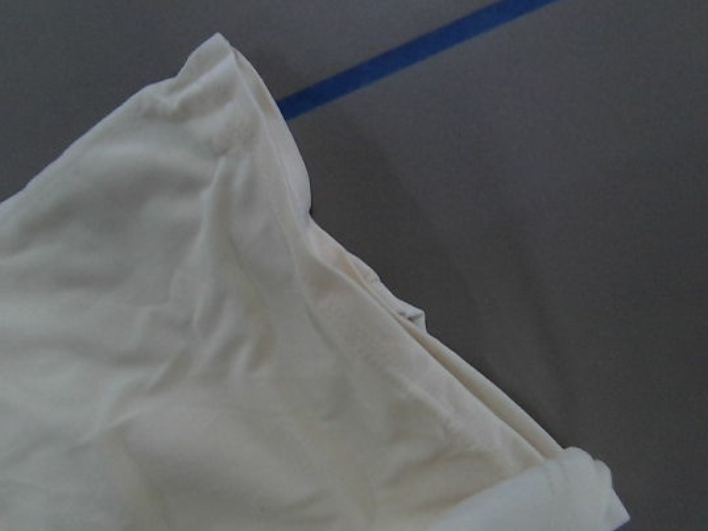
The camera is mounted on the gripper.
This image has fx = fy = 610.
Seen from the camera, the spot at pixel column 257, row 281 lies at a depth of 27 cm.
From the viewpoint of this photo, the spot at pixel column 194, row 341 is 28 cm away.
The estimated distance from the spot at pixel column 612, row 196 to the spot at pixel column 257, row 281 is 16 cm.
The real-world distance between the spot at pixel column 174, row 485 and the spot at pixel column 124, row 530 is approximately 3 cm.
From the look of it, the spot at pixel column 124, row 530 is 28 cm from the camera.
Relative to the camera, the spot at pixel column 441, row 123 sits at a depth of 27 cm.
The camera is separated from the spot at pixel column 174, row 485 by 27 cm.
